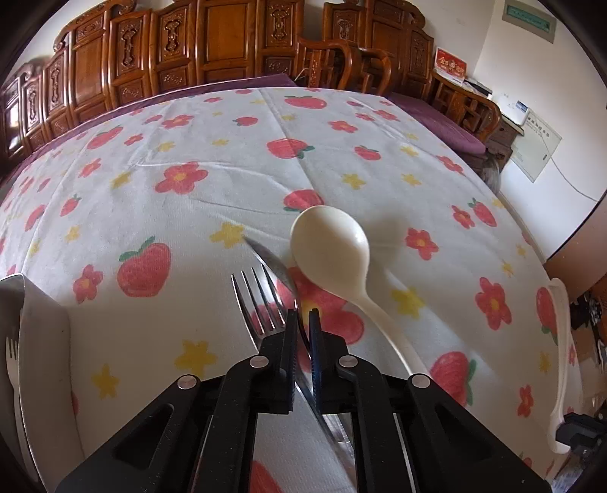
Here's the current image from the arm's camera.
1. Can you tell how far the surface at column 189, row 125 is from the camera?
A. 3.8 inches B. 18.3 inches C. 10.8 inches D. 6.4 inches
C. 10.8 inches
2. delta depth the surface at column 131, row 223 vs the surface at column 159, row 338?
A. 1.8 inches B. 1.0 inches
A. 1.8 inches
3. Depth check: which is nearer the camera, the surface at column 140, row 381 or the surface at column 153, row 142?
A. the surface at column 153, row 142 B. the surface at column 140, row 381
B. the surface at column 140, row 381
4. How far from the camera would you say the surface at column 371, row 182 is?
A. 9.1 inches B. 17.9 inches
A. 9.1 inches
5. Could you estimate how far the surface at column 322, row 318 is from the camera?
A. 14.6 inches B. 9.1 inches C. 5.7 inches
C. 5.7 inches
